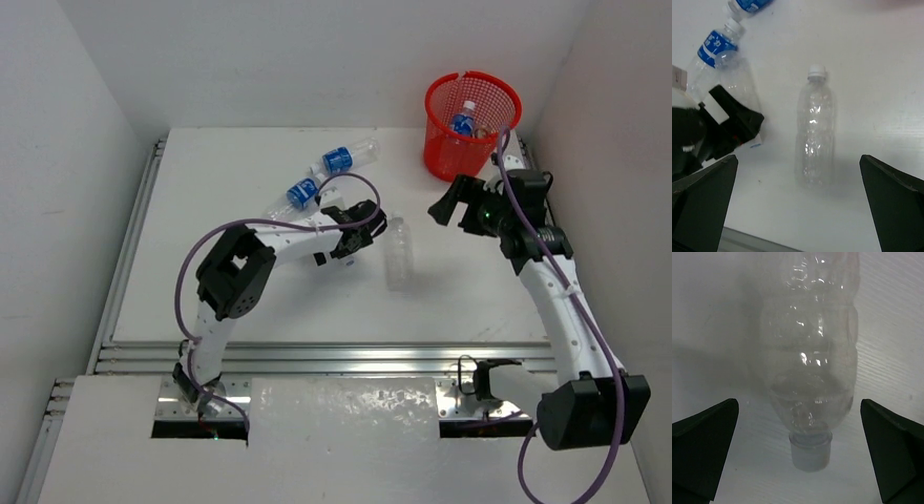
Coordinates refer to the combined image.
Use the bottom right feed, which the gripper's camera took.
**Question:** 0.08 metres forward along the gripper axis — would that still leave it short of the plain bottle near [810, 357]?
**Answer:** no

